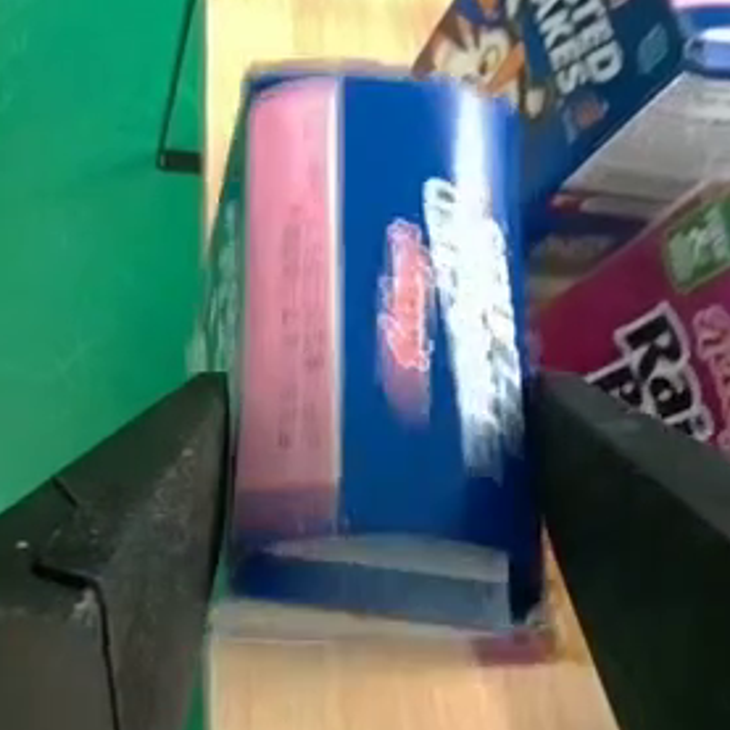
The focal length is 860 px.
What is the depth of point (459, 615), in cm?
9.8
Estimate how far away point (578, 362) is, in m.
0.17
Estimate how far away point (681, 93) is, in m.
0.15
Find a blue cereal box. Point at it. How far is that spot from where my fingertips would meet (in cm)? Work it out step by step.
Where the fingertips would meet: at (402, 418), depth ≈ 10.9 cm
Blue cereal box: at (372, 343), depth ≈ 10.0 cm
Ahead = object depth − fingertip depth = 10.0 − 10.9 = -0.9 cm
Right of the fingertips ≈ -0.4 cm
Down from the fingertips ≈ -1.0 cm
Straight-line distance = √(ahead² + right² + down²) = √((-0.9)² + (-0.4)² + (-1.0)²) = 1.4 cm
